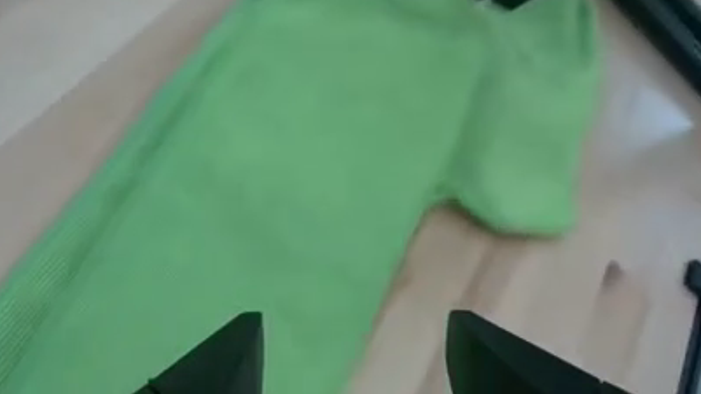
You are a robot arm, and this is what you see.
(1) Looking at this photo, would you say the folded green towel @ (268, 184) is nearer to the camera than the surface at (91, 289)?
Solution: nope
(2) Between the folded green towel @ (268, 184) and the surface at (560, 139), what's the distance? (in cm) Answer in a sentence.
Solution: Measured point to point, the folded green towel @ (268, 184) and the surface at (560, 139) are 22.9cm apart.
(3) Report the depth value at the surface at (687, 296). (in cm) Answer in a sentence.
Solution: The surface at (687, 296) has a depth from the camera of 45.4cm.
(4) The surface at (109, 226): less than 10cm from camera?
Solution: nope
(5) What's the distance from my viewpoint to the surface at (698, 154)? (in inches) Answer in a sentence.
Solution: The estimated depth of the surface at (698, 154) from the camera is 21.1in.
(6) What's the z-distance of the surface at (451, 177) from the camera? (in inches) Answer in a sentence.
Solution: Looking through the camera, the surface at (451, 177) is about 13.9in away.
